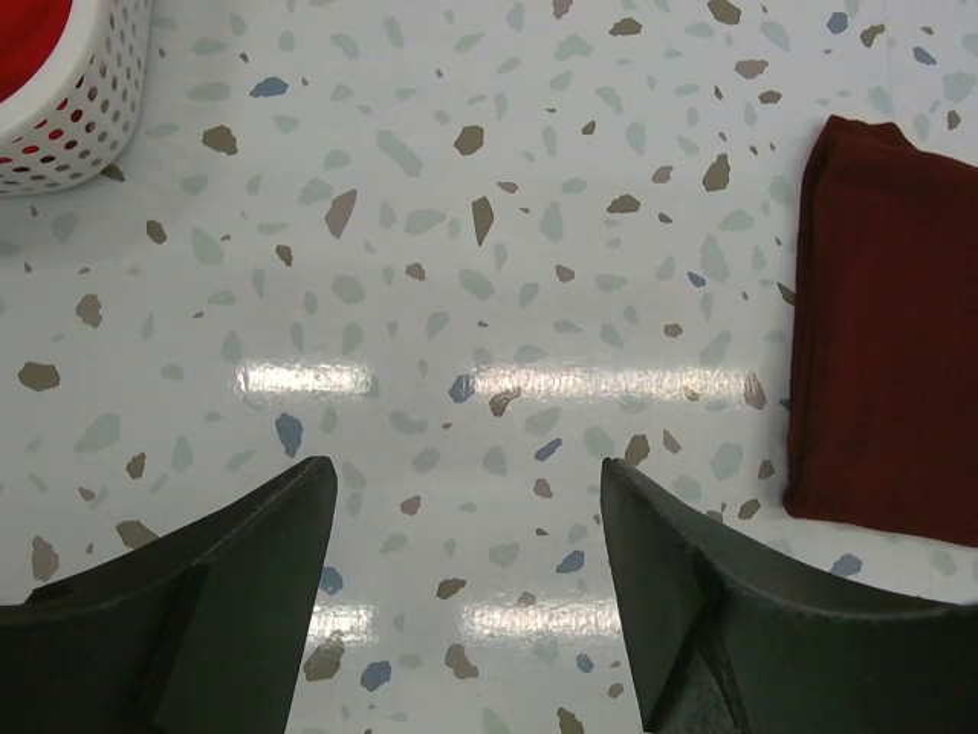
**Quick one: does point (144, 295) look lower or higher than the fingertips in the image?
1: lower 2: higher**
2

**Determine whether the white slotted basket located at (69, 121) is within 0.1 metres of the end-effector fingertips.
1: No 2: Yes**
1

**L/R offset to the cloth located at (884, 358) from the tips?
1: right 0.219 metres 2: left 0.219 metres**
1

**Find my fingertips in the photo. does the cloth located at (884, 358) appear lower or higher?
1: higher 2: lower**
1

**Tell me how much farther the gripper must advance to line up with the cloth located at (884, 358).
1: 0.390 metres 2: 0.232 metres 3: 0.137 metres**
3

